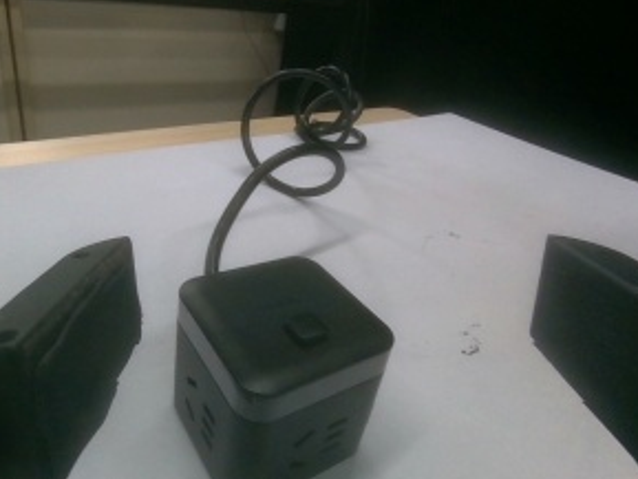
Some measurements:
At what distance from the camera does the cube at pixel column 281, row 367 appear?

About 14.3 cm

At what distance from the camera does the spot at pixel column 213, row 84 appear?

About 156.8 cm

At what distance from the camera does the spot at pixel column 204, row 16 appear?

About 143.2 cm

